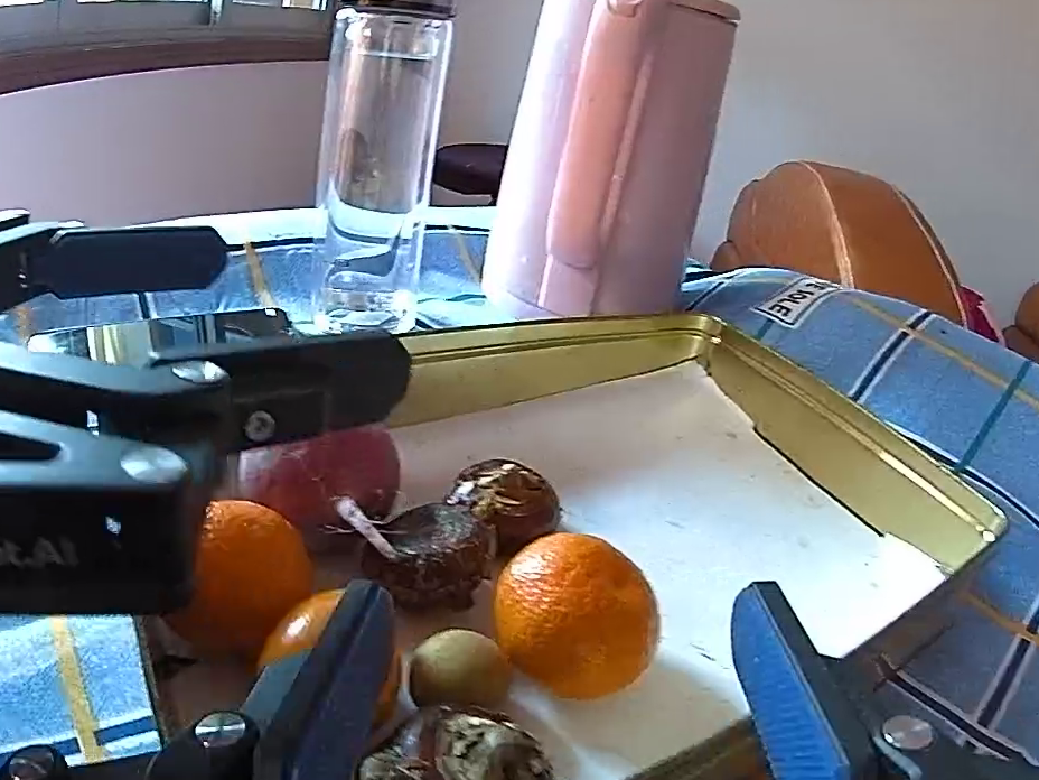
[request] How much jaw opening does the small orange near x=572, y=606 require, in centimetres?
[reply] 4.4 centimetres
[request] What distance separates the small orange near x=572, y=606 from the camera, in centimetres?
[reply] 17.4 centimetres
